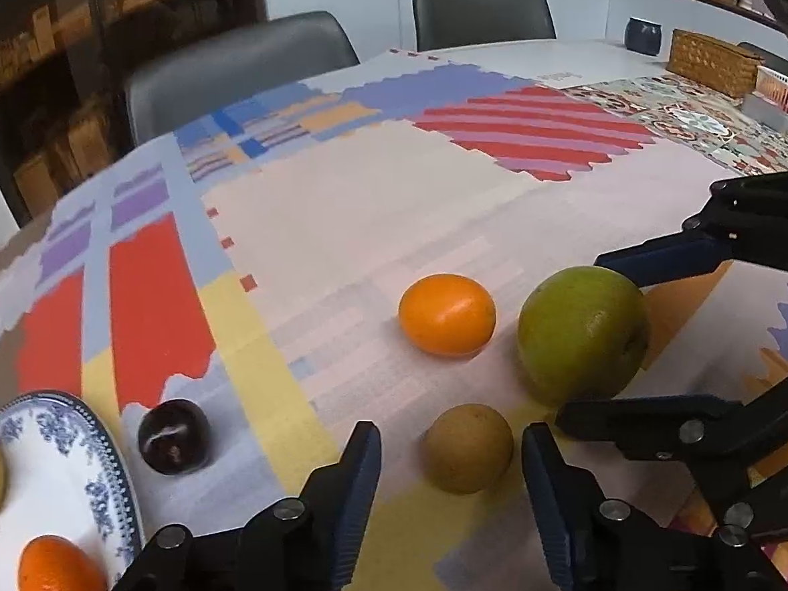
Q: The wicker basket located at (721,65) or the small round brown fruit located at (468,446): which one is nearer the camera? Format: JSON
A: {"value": "small round brown fruit"}
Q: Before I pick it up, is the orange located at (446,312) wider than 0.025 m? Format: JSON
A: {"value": true}
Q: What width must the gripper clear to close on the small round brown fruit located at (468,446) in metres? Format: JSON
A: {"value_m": 0.028}
